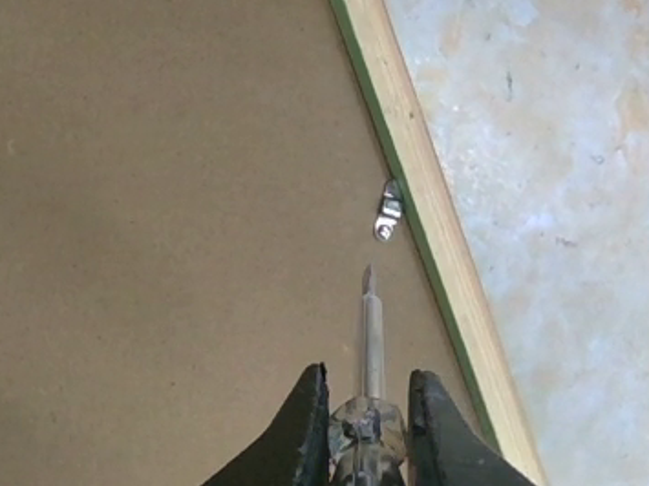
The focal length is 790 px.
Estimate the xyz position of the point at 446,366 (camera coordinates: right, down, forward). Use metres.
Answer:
(0.048, 0.049, 0.305)

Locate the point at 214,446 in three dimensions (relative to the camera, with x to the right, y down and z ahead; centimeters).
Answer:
(-3.8, 7.3, 27.9)

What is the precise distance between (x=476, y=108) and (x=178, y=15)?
0.122m

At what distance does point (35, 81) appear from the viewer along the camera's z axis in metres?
0.264

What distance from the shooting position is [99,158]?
0.269 m

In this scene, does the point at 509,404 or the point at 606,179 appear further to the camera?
the point at 606,179

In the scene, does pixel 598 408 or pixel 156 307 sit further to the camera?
pixel 598 408

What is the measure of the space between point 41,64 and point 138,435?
0.417 ft

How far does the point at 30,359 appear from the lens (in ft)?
0.868

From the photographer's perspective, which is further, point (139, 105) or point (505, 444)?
point (505, 444)

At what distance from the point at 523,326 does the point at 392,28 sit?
0.433ft

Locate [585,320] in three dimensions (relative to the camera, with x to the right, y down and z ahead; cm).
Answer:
(11.4, 3.4, 33.5)

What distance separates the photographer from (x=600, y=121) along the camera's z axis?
13.27 inches

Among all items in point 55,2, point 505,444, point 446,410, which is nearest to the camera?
point 446,410

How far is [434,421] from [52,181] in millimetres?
191

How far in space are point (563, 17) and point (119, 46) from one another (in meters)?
0.182

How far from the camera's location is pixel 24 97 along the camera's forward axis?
0.263m

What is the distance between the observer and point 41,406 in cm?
26.6

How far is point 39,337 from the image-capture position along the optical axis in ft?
0.869

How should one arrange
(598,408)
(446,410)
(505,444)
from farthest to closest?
(598,408)
(505,444)
(446,410)

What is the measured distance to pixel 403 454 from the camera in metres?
0.111

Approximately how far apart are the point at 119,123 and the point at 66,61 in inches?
1.00

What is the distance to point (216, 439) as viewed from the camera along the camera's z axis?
28.0 cm
